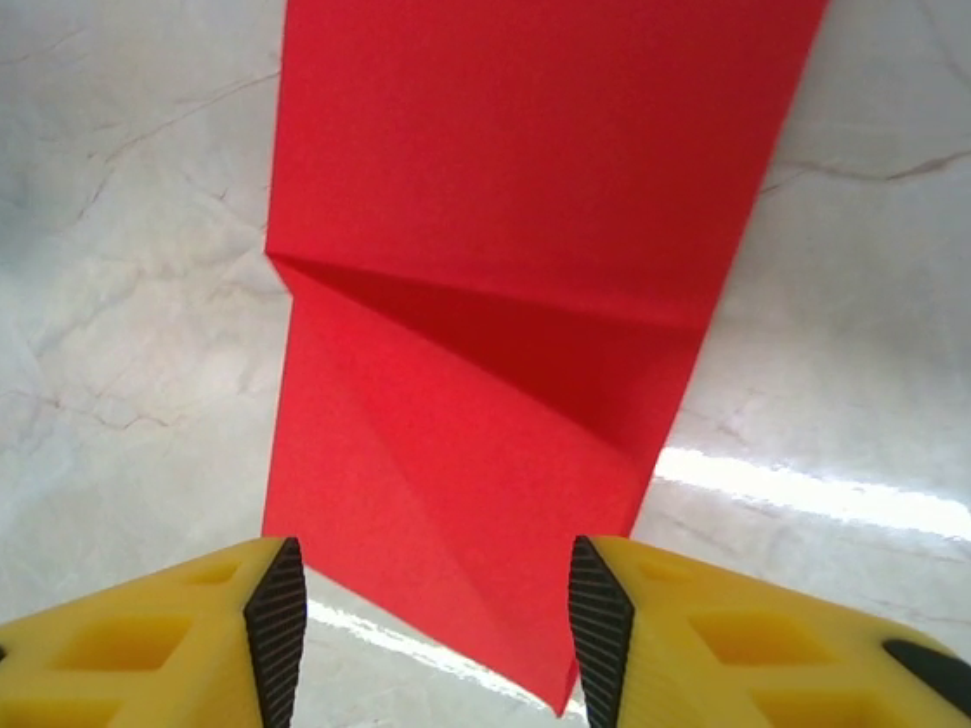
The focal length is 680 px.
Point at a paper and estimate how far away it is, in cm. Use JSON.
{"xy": [538, 156], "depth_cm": 13.7}
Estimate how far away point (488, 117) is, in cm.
13.9
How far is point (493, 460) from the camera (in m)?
0.159
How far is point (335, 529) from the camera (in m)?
0.187
